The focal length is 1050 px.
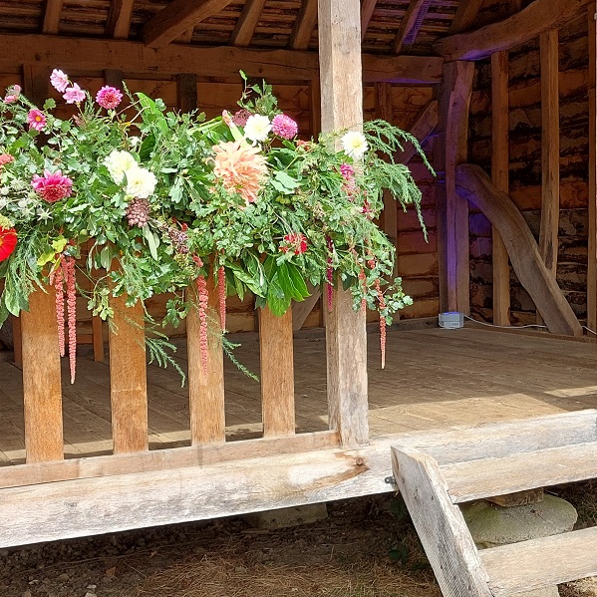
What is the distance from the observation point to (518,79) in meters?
8.34

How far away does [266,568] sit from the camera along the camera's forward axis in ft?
17.5

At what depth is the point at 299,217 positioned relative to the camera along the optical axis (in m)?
3.56

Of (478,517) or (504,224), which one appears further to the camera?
(504,224)

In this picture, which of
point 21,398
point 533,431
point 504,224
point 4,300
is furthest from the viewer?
point 504,224

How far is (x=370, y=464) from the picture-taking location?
158 inches

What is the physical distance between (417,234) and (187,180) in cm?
580

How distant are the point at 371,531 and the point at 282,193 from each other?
2.88 m

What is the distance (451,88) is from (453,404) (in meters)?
4.41

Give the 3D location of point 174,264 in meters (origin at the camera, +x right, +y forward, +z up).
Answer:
(-0.39, 3.40, 0.11)

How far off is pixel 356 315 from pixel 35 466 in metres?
1.25

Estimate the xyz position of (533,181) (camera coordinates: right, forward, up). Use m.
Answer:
(1.86, 8.17, 0.92)

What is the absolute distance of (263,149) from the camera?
3580 mm

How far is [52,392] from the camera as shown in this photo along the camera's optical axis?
11.5ft

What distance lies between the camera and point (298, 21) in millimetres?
8402

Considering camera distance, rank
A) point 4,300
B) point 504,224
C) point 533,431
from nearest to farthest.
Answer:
point 4,300, point 533,431, point 504,224

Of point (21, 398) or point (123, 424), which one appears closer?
point (123, 424)

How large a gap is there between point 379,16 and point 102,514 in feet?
19.3

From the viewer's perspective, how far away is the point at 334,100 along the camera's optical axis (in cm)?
387

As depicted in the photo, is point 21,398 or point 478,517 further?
point 21,398

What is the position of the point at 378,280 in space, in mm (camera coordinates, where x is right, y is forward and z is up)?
(291, 3796, 65)

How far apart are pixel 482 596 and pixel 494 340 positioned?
4343 millimetres

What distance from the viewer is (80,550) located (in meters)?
5.73
